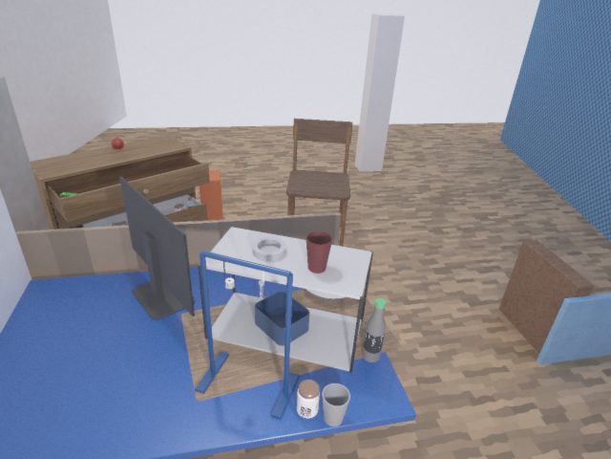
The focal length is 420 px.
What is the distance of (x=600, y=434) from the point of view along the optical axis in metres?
1.901

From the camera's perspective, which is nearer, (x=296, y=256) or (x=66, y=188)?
(x=296, y=256)

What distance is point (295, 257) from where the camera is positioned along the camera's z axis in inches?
53.08

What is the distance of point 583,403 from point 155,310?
203.3cm

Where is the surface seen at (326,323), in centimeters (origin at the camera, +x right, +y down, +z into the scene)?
(7.4, 33.7, 151.7)

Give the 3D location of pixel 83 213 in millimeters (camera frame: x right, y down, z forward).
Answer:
(-1119, -79, 2132)

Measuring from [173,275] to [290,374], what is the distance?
0.511 meters

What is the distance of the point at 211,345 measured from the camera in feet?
4.099

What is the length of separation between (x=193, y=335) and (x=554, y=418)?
5.580 ft

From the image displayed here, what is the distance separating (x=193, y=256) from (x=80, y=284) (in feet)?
1.448

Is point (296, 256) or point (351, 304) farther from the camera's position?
point (351, 304)

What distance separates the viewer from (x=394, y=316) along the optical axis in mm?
2519

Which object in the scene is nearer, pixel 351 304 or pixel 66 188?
pixel 351 304

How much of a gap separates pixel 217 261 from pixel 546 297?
181.2 centimetres

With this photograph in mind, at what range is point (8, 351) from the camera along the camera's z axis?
135.1cm

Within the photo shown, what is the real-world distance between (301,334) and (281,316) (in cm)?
11.9

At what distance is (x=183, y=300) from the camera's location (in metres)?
1.424

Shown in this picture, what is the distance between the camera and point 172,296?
5.256 feet

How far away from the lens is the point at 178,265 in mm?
1360

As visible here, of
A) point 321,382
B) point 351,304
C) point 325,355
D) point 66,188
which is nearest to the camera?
point 321,382

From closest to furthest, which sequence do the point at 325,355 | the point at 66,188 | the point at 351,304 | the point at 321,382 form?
the point at 321,382, the point at 325,355, the point at 351,304, the point at 66,188

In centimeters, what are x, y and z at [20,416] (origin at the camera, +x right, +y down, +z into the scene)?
(-78.0, 51.1, 115.8)

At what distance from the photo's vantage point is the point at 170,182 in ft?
7.849
